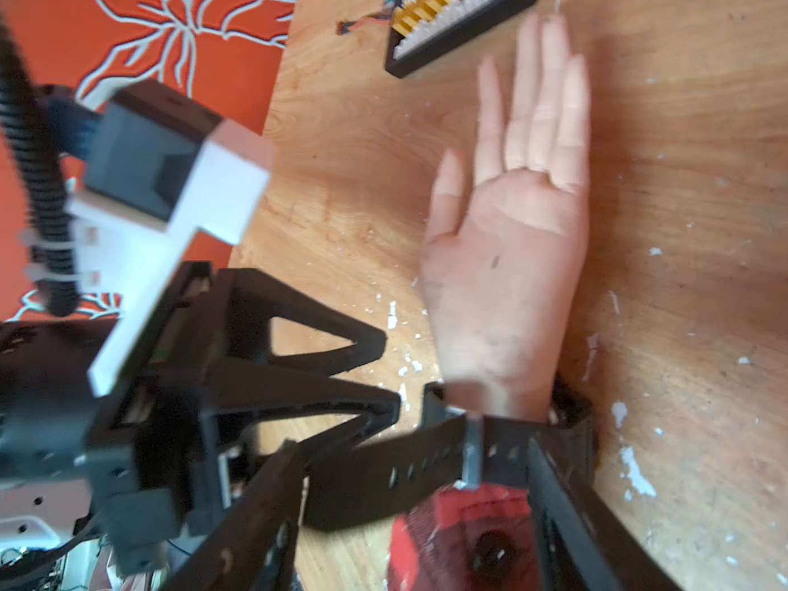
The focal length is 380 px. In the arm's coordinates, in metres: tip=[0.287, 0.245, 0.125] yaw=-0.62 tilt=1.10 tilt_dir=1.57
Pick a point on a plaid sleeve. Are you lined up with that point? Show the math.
Plaid sleeve: at (439, 530)
Where the gripper would land, going straight down: (578, 437)
Offset right in the image ≈ -0.033 m
Offset up in the image ≈ -0.029 m
Image right, in the arm's axes = (cos(yaw), sin(yaw)) = (cos(-0.62), sin(-0.62)) = (0.814, -0.581)
Image up, in the arm's axes = (-sin(yaw), cos(yaw)) = (0.581, 0.814)
Move = offset right · image right + offset up · image up = -0.033 · (0.814, -0.581) + (-0.029) · (0.581, 0.814) = (-0.044, -0.004) m
Goal = tip + move = (0.287, 0.245) + (-0.044, -0.004) = (0.243, 0.241) m
Distance to move = √((-0.044)² + (-0.004)²) = 0.044 m
Lined up (within 0.02 m)? 0.044 ≥ 0.02, so no
